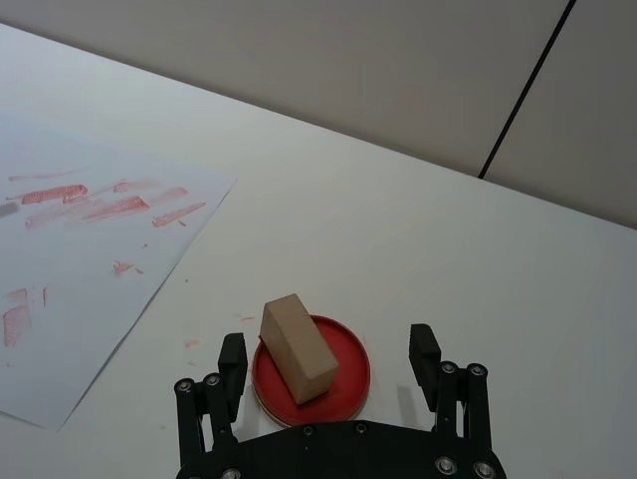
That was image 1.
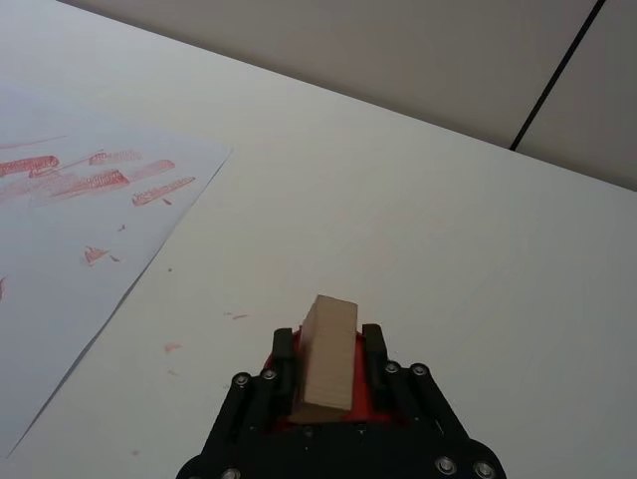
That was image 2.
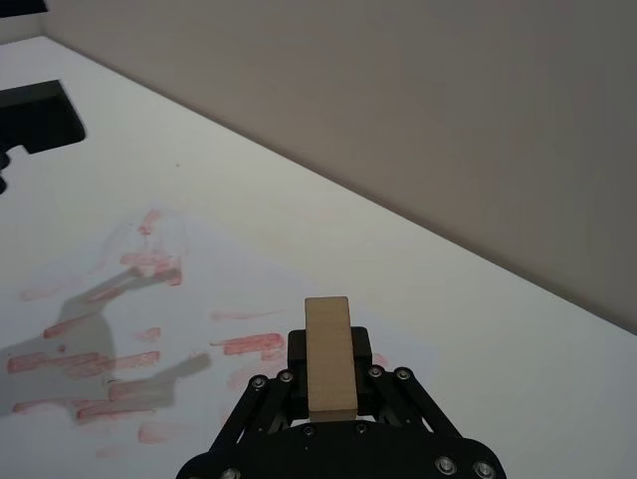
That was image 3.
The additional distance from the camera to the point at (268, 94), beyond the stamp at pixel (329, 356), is 29.7 centimeters.
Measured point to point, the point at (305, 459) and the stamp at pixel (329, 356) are 4.7 centimeters apart.
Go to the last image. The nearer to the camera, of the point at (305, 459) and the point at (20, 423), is the point at (305, 459).
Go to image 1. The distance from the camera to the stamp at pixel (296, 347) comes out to 19.6 centimeters.
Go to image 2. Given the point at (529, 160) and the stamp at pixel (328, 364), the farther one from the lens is the point at (529, 160).
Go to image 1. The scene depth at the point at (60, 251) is 25.7 centimeters.
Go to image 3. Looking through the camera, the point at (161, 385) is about 25.6 centimeters away.
